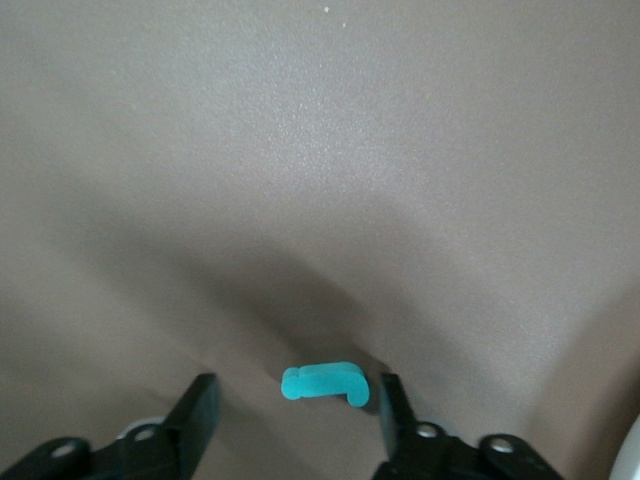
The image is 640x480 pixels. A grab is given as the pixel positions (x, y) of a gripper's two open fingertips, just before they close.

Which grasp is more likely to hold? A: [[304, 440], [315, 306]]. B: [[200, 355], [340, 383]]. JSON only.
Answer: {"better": "A", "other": "finger_hits_object"}

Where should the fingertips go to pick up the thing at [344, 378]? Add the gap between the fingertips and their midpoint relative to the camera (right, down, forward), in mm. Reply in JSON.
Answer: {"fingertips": [[317, 418], [334, 333]], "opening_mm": 36, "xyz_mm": [1, 52, 151]}

